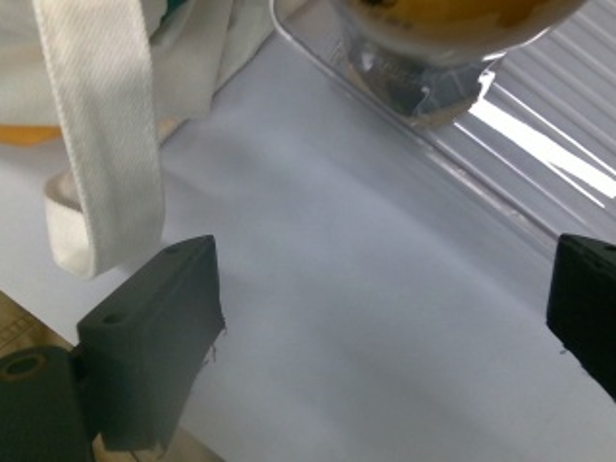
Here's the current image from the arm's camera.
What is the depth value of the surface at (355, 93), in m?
Approx. 0.183 metres.
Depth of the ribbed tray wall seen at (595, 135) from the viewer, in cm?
Approx. 16.5 centimetres.
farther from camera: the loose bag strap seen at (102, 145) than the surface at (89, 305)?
No.
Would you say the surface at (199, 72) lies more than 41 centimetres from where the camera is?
No.
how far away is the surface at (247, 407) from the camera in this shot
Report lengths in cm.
Approx. 21.6 centimetres.
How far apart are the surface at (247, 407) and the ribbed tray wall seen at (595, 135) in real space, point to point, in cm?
Approx. 20.6 centimetres.
